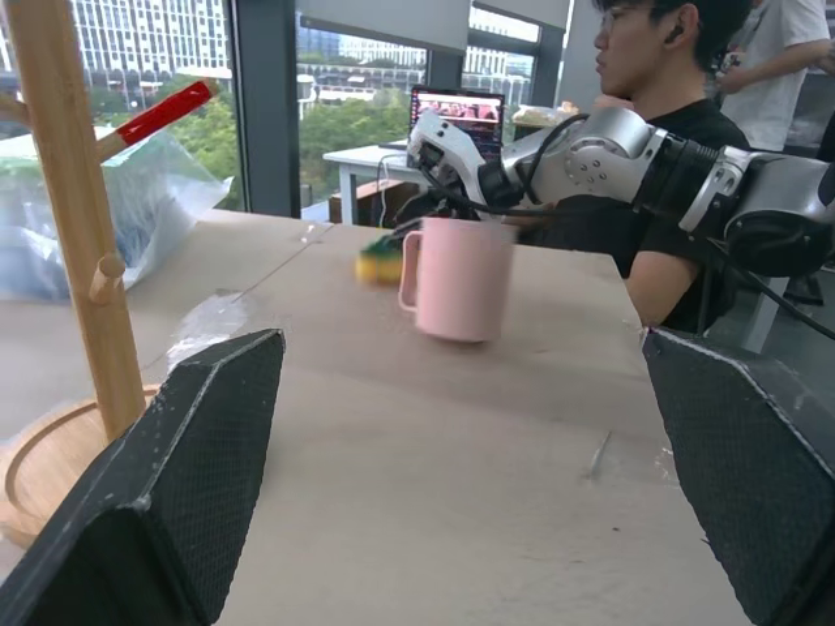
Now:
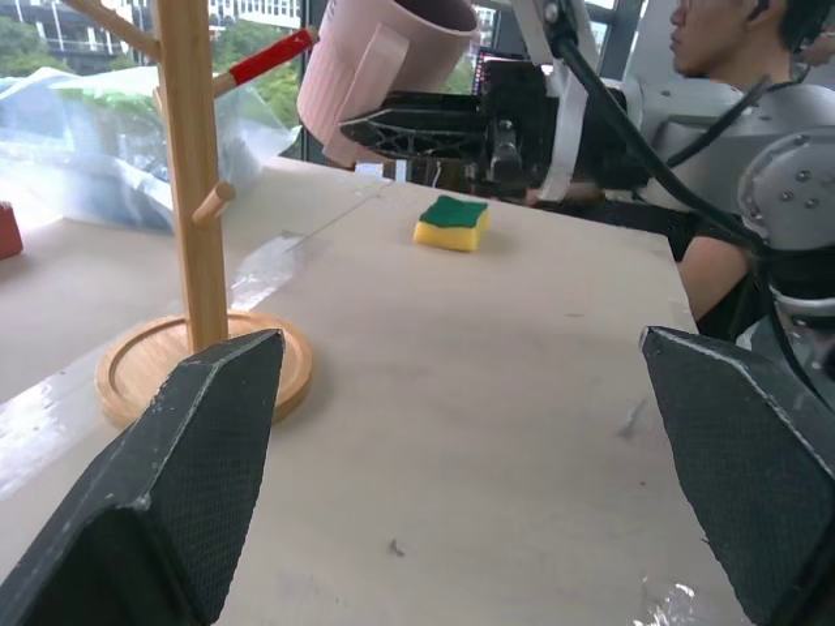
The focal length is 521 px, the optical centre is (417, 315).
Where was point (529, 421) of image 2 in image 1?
[490, 475]
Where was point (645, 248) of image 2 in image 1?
[590, 271]
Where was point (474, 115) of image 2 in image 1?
moved
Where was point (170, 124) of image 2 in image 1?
[50, 194]
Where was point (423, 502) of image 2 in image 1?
[379, 590]
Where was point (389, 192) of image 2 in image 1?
[331, 236]
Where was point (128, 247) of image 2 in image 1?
[44, 322]
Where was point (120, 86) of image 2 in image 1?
[21, 151]
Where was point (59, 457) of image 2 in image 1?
out of view
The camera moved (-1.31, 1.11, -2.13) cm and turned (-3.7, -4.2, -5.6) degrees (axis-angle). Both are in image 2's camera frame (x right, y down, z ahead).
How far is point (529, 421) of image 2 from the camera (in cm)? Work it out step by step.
In image 1: (490, 475)
Lens distortion: small
With the camera's turn undone = (490, 475) rotated by (3.7, 4.2, 5.6) degrees = (513, 449)
Disparity in y = 449 - 421 = 28 px
Pixels from centre = 449 - 315 = 134 px
Depth = (focal length · move down - pixels from centre · move ahead) / disparity = (521 · 1.11 - 134 · (-2.13)) / 28 = (578.31 - (-285.42)) / 28 = 863.73 / 28 = 30.8 cm
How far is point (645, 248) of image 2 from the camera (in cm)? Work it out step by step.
In image 1: (590, 271)
Lens distortion: small
With the camera's turn undone = (590, 271) rotated by (3.7, 4.2, 5.6) degrees = (640, 255)
Disparity in y = 255 - 248 = 7 px, too small to triangulate
Estimated depth ≈ 62.5 cm
